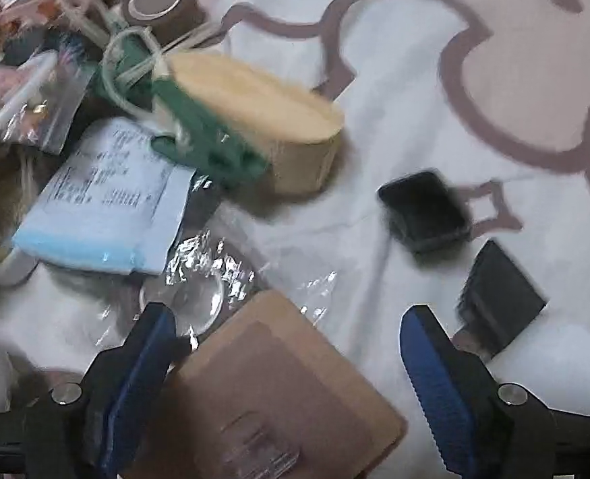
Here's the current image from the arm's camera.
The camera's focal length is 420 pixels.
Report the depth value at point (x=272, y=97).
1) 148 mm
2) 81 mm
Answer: 1
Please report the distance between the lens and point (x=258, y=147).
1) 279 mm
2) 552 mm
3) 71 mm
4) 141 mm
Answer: 4
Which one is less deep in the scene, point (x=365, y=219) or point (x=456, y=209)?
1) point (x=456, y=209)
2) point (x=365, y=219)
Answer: 1
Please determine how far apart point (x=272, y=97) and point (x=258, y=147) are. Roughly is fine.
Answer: 23 mm
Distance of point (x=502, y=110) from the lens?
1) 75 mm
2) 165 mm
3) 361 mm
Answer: 2
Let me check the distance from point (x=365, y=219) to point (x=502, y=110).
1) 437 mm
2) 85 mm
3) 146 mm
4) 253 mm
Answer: 2
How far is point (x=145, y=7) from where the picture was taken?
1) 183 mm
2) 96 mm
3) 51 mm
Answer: 1
